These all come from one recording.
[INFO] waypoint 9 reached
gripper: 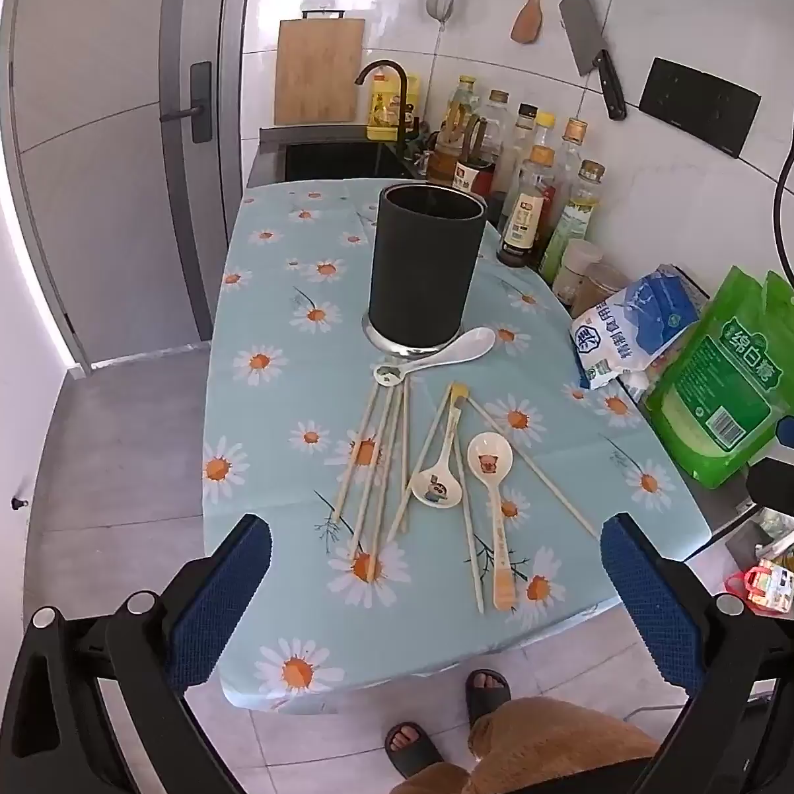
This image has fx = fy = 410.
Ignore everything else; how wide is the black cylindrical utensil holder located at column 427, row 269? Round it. It's about 4 inches across.
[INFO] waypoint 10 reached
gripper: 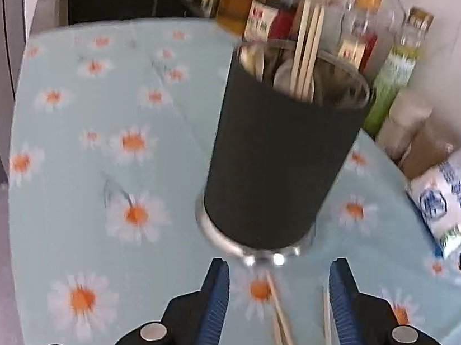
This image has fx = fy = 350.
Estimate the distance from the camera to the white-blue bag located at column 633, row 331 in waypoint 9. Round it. The camera is 18 inches from the white-blue bag located at column 633, row 331 in waypoint 9.
